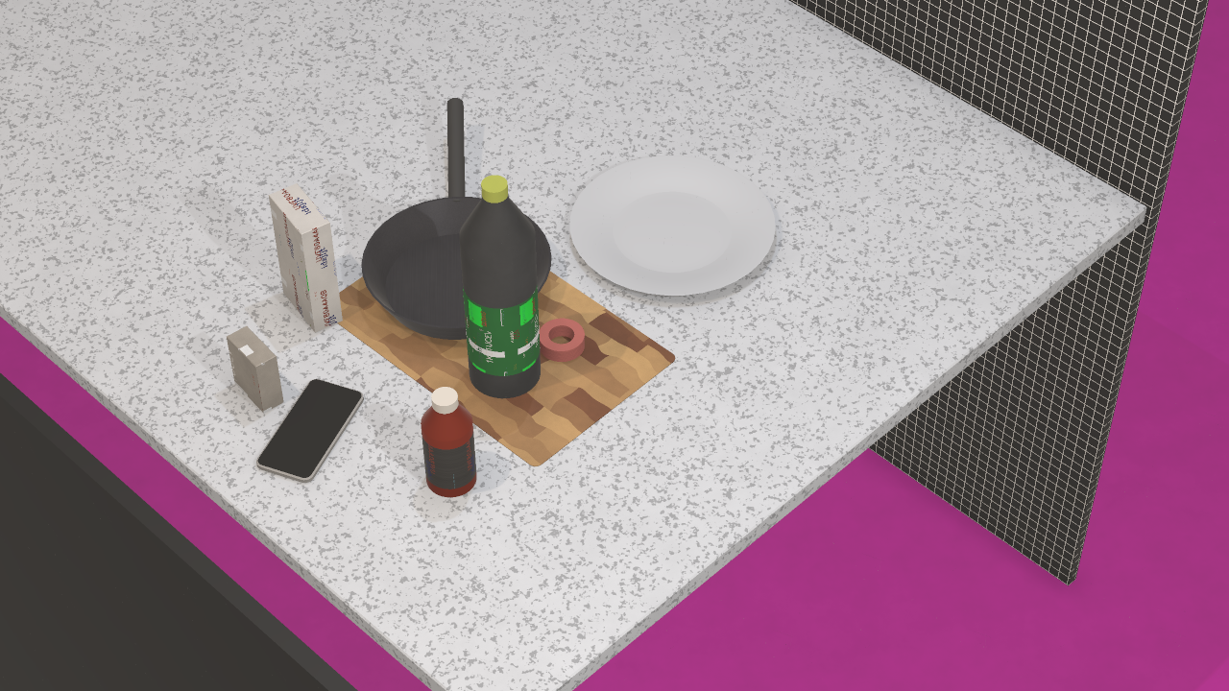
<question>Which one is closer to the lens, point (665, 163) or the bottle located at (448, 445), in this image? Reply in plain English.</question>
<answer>The bottle located at (448, 445) is the nearer one.</answer>
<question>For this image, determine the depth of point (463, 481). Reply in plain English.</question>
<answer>2.63 m, roughly.</answer>
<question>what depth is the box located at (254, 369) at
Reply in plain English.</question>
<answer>Maybe 2.69 m.</answer>
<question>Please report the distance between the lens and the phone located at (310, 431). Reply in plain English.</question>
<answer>That's 2.71 m.</answer>
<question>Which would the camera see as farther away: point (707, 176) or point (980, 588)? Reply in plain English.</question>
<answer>Point (980, 588), by depth.</answer>
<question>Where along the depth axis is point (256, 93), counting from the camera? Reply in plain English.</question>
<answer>Around 3.16 m.</answer>
